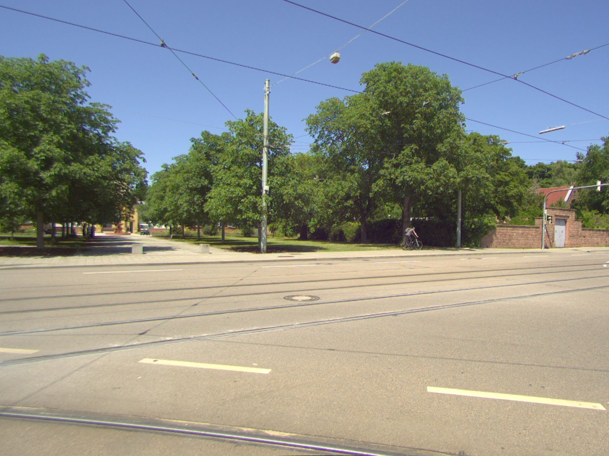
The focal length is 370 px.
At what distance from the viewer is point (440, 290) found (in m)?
8.54

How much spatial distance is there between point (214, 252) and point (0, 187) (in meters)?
8.95

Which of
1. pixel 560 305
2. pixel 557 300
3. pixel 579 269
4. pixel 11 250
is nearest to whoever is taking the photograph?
pixel 560 305

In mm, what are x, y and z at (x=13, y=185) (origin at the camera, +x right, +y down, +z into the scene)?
(-12198, -1725, 16470)

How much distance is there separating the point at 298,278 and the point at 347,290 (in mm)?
2276

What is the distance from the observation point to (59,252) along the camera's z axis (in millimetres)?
16614

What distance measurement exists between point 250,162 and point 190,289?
53.3 ft

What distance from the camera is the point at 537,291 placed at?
28.0ft

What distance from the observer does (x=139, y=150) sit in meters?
22.2

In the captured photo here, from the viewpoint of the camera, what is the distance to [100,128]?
72.4ft

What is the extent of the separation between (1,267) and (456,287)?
488 inches

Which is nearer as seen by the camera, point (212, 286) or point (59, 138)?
point (212, 286)

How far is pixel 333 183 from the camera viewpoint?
3401 cm

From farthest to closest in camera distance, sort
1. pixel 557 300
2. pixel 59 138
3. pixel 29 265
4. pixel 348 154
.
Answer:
pixel 348 154 > pixel 59 138 > pixel 29 265 > pixel 557 300

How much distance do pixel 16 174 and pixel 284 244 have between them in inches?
568

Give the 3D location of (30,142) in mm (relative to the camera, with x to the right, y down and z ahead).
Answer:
(-12503, -3750, 17891)

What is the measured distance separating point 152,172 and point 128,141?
3364 cm

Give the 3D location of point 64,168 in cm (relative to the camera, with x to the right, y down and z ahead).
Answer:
(-1068, -256, 1741)

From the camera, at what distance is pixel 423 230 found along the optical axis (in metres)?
34.9

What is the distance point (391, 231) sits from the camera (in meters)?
37.4

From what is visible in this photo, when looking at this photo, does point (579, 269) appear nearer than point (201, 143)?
Yes

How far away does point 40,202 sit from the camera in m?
18.7

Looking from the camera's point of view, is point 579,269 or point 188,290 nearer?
point 188,290
